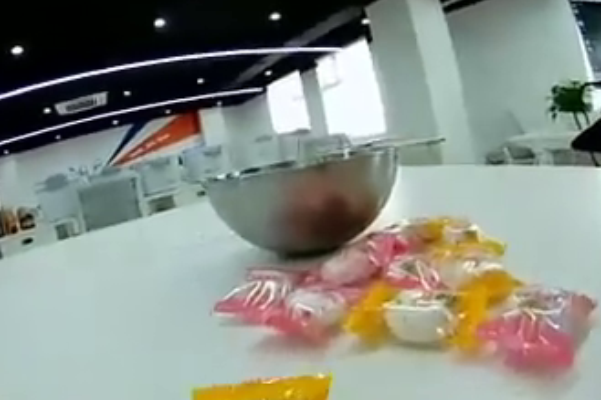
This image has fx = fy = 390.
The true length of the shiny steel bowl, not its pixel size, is 15.0 cm.
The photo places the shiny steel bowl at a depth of 30.6 cm.
